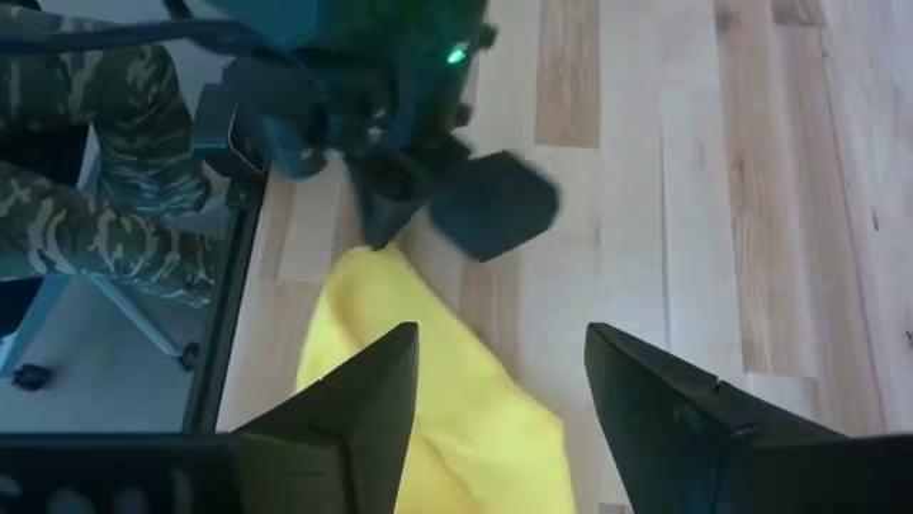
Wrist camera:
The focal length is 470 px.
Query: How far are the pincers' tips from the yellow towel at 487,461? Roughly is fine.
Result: about 18 cm
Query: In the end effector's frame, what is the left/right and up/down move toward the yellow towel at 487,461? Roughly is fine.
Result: 1 cm to the right, then 14 cm down
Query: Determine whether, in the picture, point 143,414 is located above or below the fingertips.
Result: below
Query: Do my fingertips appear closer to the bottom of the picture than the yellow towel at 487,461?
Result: no
